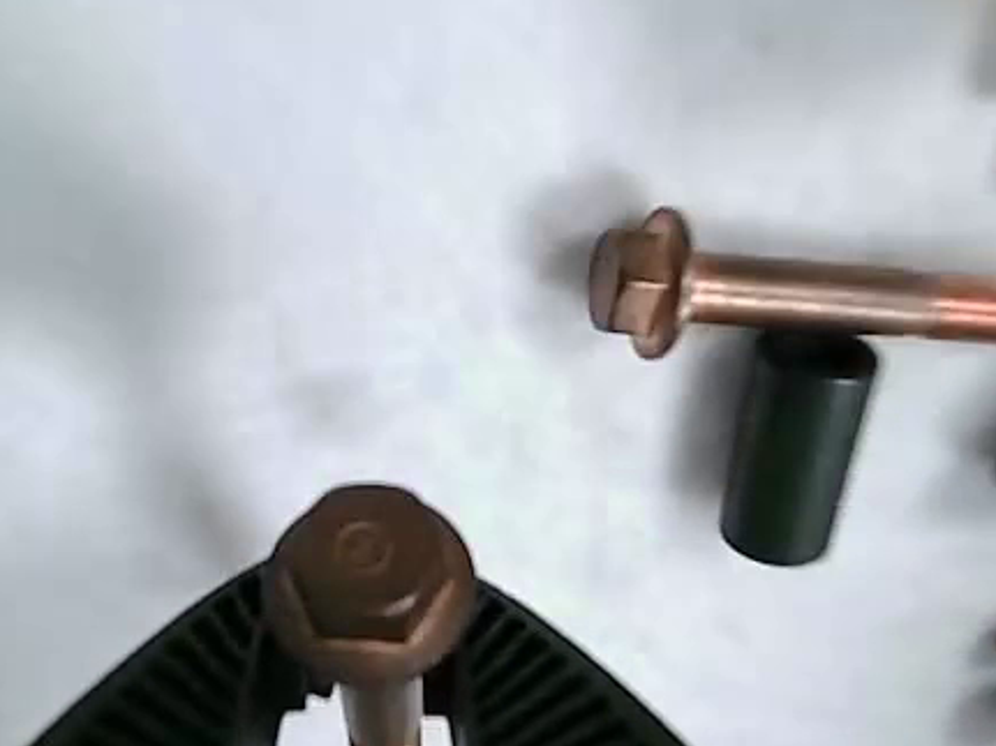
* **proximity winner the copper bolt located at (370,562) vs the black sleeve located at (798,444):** the copper bolt
